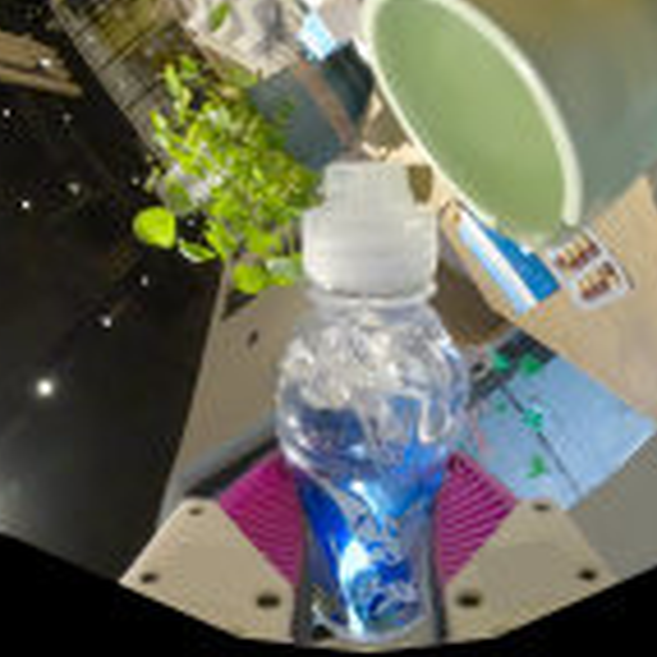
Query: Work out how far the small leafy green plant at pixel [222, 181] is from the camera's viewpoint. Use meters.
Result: 0.399 m.
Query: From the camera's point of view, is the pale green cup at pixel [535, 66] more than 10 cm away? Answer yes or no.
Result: No.
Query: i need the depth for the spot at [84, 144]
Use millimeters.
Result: 4019 mm.
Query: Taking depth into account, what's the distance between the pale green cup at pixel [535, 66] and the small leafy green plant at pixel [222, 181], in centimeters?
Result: 38.7 cm.
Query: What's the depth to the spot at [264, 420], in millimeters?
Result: 1989 mm.
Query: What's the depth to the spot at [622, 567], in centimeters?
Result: 47.9 cm.
